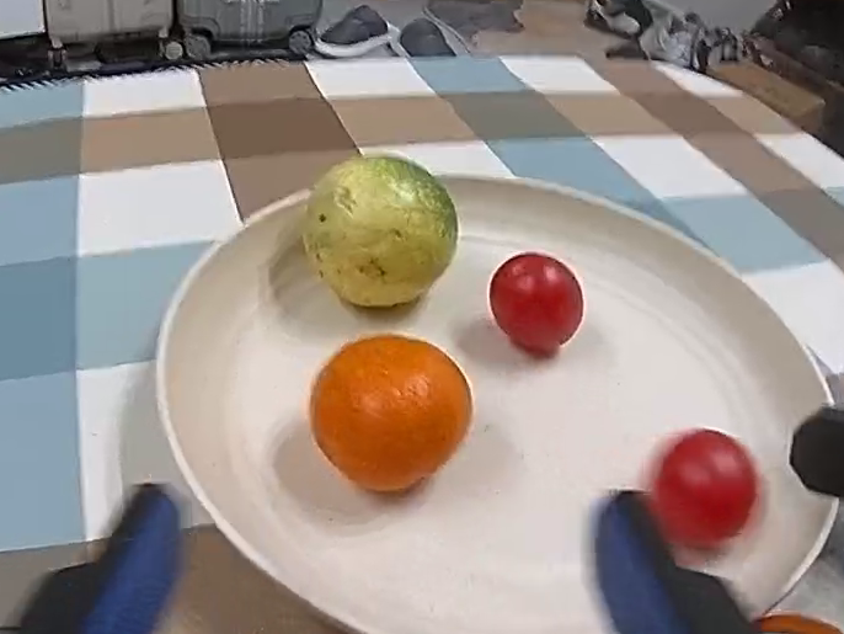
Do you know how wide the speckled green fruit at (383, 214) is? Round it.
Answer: 5cm
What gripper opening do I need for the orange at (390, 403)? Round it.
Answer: 4cm
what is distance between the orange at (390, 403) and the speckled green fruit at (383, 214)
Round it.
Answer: 7cm
